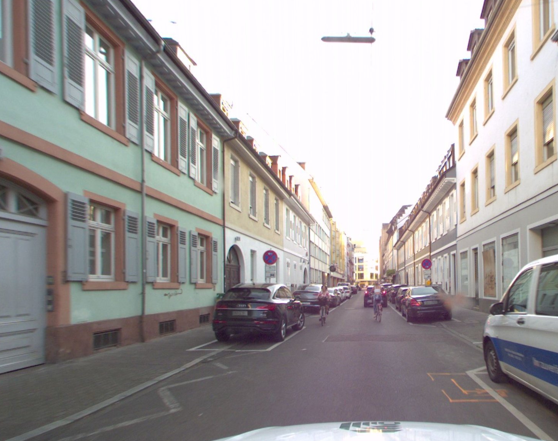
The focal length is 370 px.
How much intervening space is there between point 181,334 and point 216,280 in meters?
3.47

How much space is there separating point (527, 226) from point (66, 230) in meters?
12.7

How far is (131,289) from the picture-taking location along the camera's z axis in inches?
410

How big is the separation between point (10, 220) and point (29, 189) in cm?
66

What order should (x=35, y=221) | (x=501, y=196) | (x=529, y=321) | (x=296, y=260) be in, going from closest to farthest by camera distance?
(x=529, y=321), (x=35, y=221), (x=501, y=196), (x=296, y=260)

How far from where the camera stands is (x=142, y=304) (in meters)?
10.8

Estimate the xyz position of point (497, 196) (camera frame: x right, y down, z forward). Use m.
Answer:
(9.13, -1.12, 14.32)

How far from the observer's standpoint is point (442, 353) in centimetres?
723

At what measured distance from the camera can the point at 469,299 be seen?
712 inches

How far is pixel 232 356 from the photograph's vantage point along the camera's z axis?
8.50 meters

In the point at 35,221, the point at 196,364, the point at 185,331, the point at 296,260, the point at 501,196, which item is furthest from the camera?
the point at 296,260

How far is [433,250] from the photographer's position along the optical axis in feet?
95.3

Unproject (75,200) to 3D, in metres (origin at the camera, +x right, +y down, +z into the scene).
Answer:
(-4.01, -0.32, 8.95)

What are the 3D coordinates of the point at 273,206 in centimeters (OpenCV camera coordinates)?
(-15, -83, 2517)

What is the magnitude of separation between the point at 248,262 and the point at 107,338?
10.4 m

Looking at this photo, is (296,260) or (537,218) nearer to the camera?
(537,218)

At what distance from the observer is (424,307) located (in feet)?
44.0

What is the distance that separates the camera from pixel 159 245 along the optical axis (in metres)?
12.2

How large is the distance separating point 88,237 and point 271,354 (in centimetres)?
463

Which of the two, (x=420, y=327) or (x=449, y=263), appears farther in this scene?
(x=449, y=263)

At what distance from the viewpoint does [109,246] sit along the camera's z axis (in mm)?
10374

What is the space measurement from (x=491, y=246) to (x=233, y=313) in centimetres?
1257
